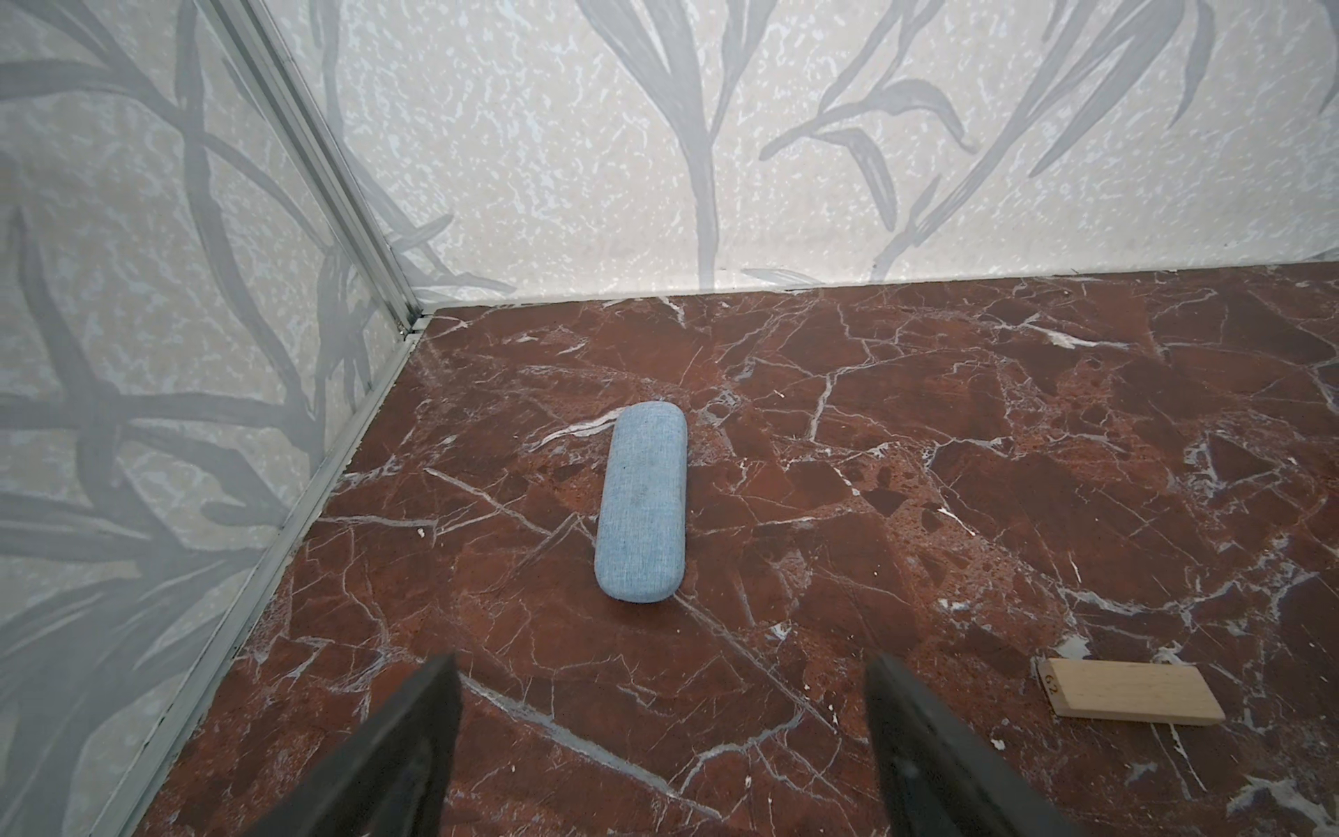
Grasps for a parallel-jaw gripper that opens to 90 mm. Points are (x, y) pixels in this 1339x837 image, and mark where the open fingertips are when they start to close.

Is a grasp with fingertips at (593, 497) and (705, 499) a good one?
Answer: Yes

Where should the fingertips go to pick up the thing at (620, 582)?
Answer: [[597, 502], [701, 502]]

